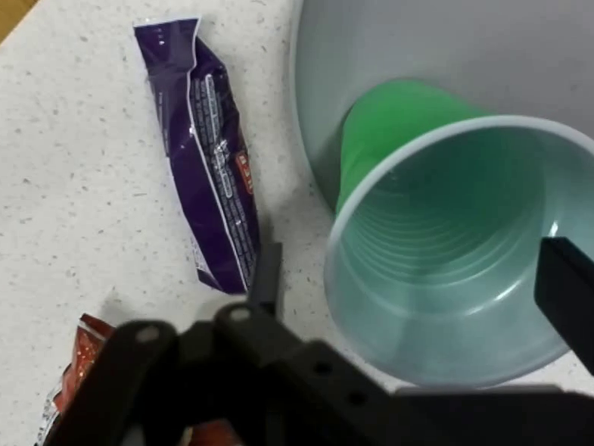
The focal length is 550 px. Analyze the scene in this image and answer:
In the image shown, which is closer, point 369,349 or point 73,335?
point 369,349

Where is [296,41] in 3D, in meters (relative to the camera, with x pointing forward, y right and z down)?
(0.231, 0.000, -0.077)

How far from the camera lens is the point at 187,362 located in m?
0.11

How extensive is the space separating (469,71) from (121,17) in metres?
0.16

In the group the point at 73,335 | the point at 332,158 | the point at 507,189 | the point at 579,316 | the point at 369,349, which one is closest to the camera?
the point at 579,316

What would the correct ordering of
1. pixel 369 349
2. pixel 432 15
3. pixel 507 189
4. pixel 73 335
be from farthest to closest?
pixel 73 335 > pixel 432 15 > pixel 507 189 > pixel 369 349

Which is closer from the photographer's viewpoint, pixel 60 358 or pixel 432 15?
pixel 432 15

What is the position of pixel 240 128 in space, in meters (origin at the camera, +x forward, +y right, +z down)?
(0.253, -0.026, -0.044)

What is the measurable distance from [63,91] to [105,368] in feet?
0.64

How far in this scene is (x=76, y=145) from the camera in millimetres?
269

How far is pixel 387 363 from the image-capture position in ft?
0.59

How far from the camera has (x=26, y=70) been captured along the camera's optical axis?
25.2 centimetres

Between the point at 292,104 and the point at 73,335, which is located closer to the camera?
the point at 292,104

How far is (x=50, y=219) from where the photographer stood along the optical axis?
0.29 meters

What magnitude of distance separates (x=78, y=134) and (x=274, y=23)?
0.353ft

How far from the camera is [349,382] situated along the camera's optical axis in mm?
87

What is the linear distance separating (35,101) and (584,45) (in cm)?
25.5

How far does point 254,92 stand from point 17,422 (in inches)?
10.11

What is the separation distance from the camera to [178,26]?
0.23m

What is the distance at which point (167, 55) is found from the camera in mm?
238

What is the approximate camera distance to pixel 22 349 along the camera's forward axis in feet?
1.06

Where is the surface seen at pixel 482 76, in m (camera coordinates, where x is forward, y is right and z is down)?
(0.254, 0.087, -0.068)

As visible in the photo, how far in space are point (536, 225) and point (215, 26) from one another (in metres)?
0.16
